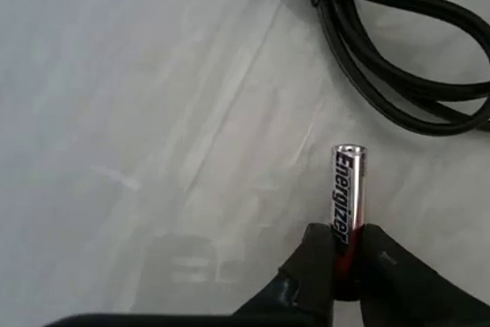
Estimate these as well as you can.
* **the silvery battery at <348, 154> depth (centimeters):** 9.2
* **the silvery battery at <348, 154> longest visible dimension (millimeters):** 27
